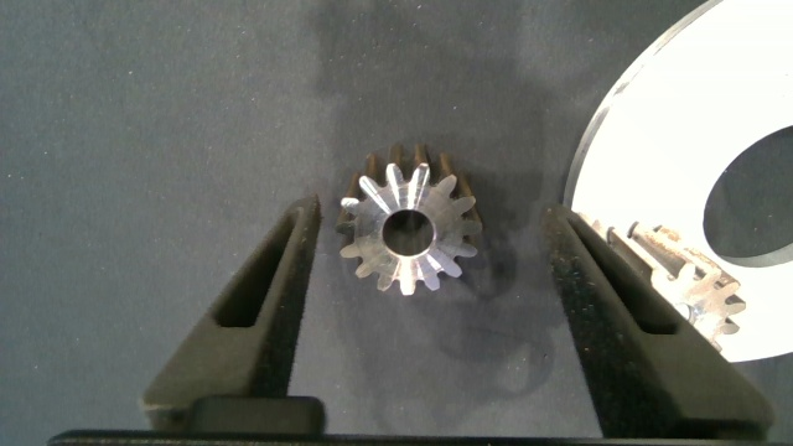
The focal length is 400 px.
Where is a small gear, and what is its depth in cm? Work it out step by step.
Pixel: (411, 227)
Opposite edges: (354, 228), (481, 228)
Span in the image = 481 - 354 = 127 px
Actual span ≈ 3.5 cm
Depth = focal length × actual span / span in the image = 400 × 3.5 / 127 = 11.0 cm
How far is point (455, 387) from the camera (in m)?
0.173
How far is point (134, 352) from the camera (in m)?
0.166
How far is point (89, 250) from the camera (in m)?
0.146
